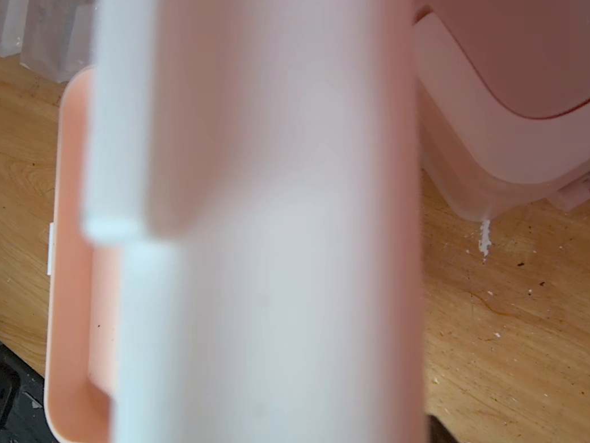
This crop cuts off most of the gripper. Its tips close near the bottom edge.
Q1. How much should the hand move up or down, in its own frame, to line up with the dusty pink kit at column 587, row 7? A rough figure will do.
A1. up 9 cm

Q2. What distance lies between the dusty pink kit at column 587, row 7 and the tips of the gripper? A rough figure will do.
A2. roughly 17 cm

